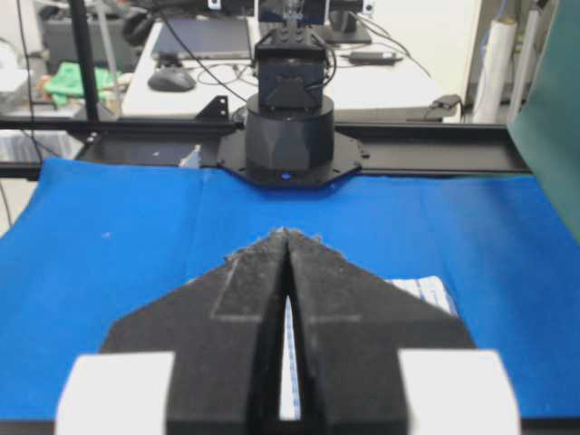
The z-distance from the camera to the spot at (x=287, y=63) is 62.7 centimetres.
Relative to the camera, the spot at (x=314, y=50) sits at a depth of 62.1 centimetres.
Seen from the camera, the spot at (x=307, y=94) lies at a depth of 65.2 centimetres.
